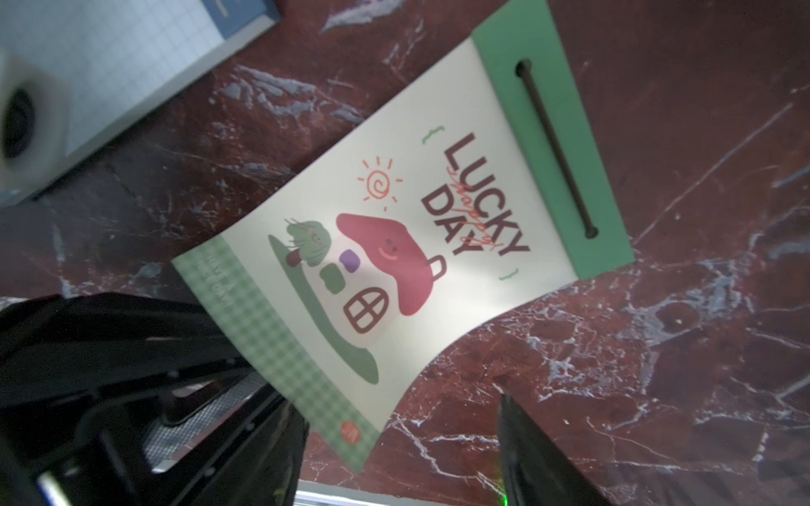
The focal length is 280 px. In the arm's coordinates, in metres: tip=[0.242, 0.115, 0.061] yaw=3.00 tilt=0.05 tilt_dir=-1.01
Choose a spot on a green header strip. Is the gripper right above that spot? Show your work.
Green header strip: pixel (516, 36)
Where the gripper would land: (403, 326)
Error right in the image ~ 0.032 m
Error up in the image ~ 0.104 m
Image right, in the arm's axes = (cos(yaw), sin(yaw)) = (cos(3.00), sin(3.00)) = (-0.990, 0.141)
Image up, in the arm's axes = (-sin(yaw), cos(yaw)) = (-0.141, -0.990)
Move = error right * image right + error up * image up = 0.032 * (-0.990, 0.141) + 0.104 * (-0.141, -0.990) = (-0.046, -0.098) m
New position = tip + move = (0.242, 0.115) + (-0.046, -0.098) = (0.196, 0.017) m
Distance to move = sqrt((-0.046)**2 + (-0.098)**2) = 0.108 m
Lined up (within 0.02 m)? 0.108 >= 0.02, so no
